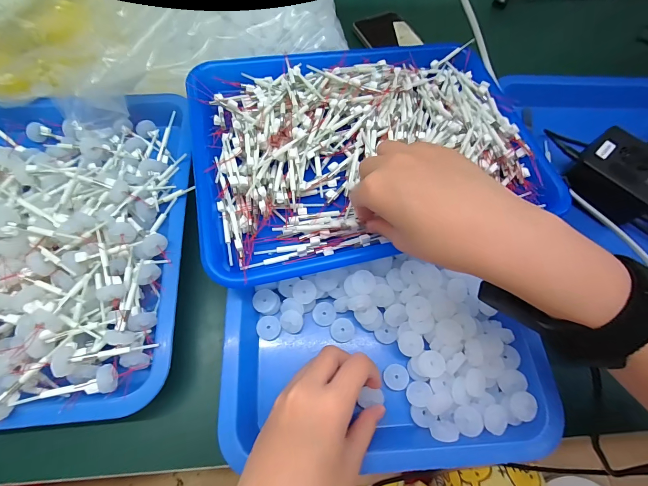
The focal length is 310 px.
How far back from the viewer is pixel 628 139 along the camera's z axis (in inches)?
12.77

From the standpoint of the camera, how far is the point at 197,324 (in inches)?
11.62

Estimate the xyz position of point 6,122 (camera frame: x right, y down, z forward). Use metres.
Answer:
(-0.345, -0.131, 0.340)

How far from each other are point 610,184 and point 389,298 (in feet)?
0.832

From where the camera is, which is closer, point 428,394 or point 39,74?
point 428,394

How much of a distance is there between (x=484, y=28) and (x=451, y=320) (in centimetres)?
51.9

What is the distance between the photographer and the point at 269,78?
33.4 centimetres

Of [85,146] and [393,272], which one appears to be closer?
[393,272]

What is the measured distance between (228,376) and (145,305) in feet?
0.358

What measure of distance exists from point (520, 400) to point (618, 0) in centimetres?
67.1

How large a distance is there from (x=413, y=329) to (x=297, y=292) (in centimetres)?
10.6

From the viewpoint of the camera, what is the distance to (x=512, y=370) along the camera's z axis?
0.852ft

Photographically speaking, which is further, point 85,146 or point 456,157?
point 85,146

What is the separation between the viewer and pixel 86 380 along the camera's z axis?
24.4cm

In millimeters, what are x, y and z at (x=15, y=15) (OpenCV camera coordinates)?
(-310, -229, 314)

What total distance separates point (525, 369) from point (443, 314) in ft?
0.249

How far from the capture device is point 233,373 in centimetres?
24.7

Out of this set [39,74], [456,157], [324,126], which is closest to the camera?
[456,157]

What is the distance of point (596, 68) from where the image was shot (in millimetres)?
485

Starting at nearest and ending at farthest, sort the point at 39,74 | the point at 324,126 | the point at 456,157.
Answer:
the point at 456,157 → the point at 324,126 → the point at 39,74

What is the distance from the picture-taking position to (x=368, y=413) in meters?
0.239

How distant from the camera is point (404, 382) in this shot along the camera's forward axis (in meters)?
0.268

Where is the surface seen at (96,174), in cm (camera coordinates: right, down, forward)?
(-23.5, -7.1, 32.3)
